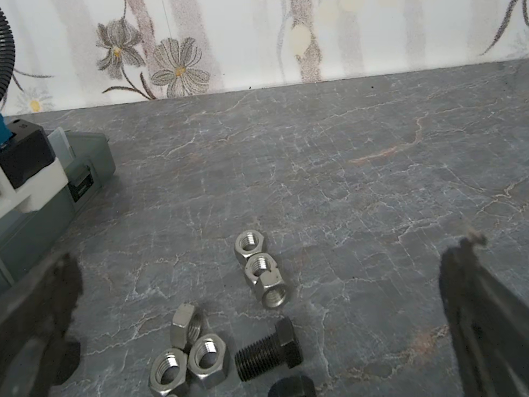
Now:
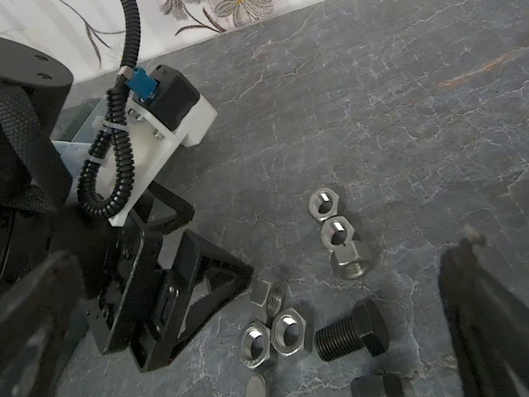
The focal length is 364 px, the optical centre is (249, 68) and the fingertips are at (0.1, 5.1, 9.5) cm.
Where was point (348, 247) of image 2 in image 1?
[273, 273]
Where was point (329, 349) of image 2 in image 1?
[250, 365]
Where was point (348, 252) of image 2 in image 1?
[273, 277]
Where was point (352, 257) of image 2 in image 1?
[277, 281]
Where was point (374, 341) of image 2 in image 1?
[295, 352]
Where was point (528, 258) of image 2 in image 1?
[413, 288]
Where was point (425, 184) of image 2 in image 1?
[336, 233]
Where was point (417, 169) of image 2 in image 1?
[331, 221]
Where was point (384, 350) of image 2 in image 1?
[300, 364]
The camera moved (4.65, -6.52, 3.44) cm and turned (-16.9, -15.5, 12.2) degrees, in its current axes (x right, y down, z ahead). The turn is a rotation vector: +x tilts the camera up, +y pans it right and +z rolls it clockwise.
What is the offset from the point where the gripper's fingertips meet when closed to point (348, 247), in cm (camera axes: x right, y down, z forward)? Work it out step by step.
Same point in image 1: (273, 273)
Lens distortion: small
Without the rotation = (273, 273) rotated by (16.9, 15.5, -12.2) degrees = (399, 138)
Disparity in y = 138 − 247 = -109 px
Pixels from centre = 138 − 68 = 70 px
Depth = (focal length × move down − pixels from centre × move ahead) / disparity = (364 × (-6.52) − 70 × 3.44) / (-109) = (-2373.28 − 240.8) / (-109) = -2614.08 / (-109) = 24.0 cm
Right of the camera ≈ 6.5 cm
Down from the camera ≈ 11.0 cm
From the fingertips = (right, down, depth) − fingertips = (6.5, 11.0, 24.0) − (0.1, 5.1, 9.5) = (6.4, 5.9, 14.5) cm
If I closed now, would that point be between the fingertips? no
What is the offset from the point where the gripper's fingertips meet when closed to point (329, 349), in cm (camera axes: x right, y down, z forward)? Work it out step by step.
Same point in image 1: (250, 365)
Lens distortion: small
Without the rotation = (250, 365) rotated by (16.9, 15.5, -12.2) degrees = (388, 213)
Disparity in y = 213 − 349 = -136 px
Pixels from centre = 213 − 68 = 145 px
Depth = (focal length × move down − pixels from centre × move ahead) / disparity = (364 × (-6.52) − 145 × 3.44) / (-136) = (-2373.28 − 498.8) / (-136) = -2872.08 / (-136) = 21.1 cm
Right of the camera ≈ 4.6 cm
Down from the camera ≈ 15.3 cm
From the fingertips = (right, down, depth) − fingertips = (4.6, 15.3, 21.1) − (0.1, 5.1, 9.5) = (4.5, 10.2, 11.6) cm
If I closed now, would that point be between the fingertips? no
